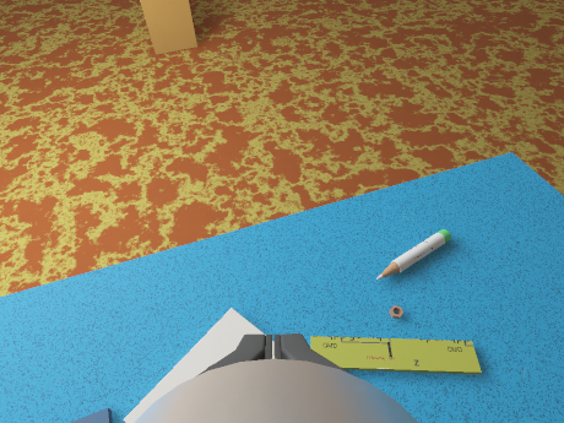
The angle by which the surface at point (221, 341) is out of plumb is 90 deg.
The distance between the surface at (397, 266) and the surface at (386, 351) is 7.9 cm.
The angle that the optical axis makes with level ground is 48 deg.
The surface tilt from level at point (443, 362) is 0 deg.
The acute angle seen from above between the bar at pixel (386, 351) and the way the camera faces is 88 deg.
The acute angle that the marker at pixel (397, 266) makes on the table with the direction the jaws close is 32 deg.
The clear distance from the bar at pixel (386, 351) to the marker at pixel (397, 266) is 5.4 cm.
